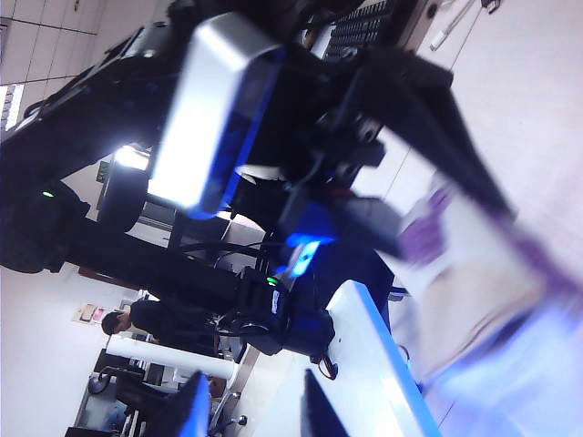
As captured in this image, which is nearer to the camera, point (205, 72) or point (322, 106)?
point (205, 72)

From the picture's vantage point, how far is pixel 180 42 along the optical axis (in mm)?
248

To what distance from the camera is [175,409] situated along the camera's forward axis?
82 mm

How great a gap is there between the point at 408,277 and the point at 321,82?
96mm

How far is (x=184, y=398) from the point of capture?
8.6 centimetres

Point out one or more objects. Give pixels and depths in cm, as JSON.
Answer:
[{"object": "packet", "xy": [460, 264], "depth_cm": 13.7}]

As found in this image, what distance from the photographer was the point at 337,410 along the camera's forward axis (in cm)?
46.5

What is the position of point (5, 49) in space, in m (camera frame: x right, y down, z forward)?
(-3.055, -1.756, 4.320)

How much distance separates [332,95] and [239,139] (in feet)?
0.189

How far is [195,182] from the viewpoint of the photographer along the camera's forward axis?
158 mm

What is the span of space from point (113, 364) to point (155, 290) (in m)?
4.699

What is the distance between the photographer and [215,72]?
14.0cm

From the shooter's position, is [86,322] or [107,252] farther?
[86,322]

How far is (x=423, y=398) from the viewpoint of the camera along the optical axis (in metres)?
0.358

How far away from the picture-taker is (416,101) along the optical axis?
0.165 metres

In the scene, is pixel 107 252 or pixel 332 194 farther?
pixel 107 252

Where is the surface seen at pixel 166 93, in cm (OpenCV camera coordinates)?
(-8.4, -8.0, 26.9)

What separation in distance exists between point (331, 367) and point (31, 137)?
1.288ft
